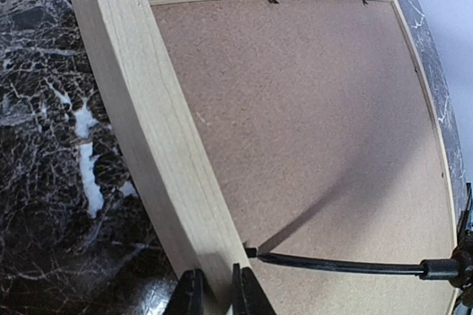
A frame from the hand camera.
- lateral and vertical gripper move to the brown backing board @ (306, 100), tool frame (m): right: 0.045, up: 0.034
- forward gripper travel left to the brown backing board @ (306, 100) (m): 0.078
